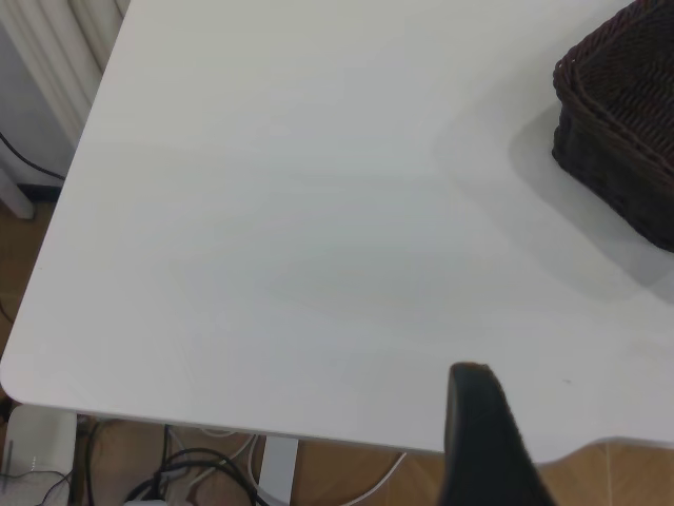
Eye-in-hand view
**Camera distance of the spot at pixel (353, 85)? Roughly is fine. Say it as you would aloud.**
Five hundred eighty-seven millimetres.

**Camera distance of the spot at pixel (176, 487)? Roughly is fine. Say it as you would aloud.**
One thousand one hundred thirty-two millimetres.

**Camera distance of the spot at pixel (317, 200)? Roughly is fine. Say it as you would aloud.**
Five hundred twenty-eight millimetres.

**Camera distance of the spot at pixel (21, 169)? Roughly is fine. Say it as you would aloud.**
One thousand two hundred sixty-seven millimetres.

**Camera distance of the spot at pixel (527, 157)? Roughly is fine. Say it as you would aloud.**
Five hundred fifty-one millimetres.

